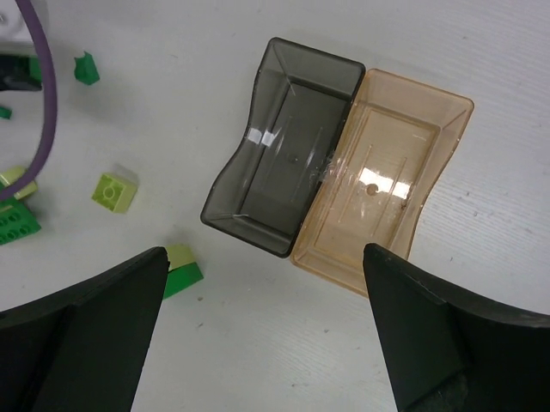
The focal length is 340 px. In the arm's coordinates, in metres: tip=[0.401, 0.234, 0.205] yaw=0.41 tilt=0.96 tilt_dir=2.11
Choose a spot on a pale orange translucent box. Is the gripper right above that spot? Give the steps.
Pale orange translucent box: at (406, 124)
Spot straight below the gripper: (297, 243)
Gap right in the picture: about 0.092 m
Gap up in the picture: about 0.105 m
Picture right, in the arm's axes = (cos(yaw), sin(yaw)) = (cos(0.41), sin(0.41)) = (0.917, 0.399)
Picture up, in the arm's axes = (-sin(yaw), cos(yaw)) = (-0.399, 0.917)
Move = gap right * picture right + gap up * picture up = 0.092 * (0.917, 0.399) + 0.105 * (-0.399, 0.917) = (0.042, 0.133) m
New position = tip + move = (0.401, 0.234) + (0.042, 0.133) = (0.443, 0.367) m
Length of the move = sqrt(0.042^2 + 0.133^2) = 0.139 m
Lined up (within 0.02 m)? 0.139 >= 0.02, so no
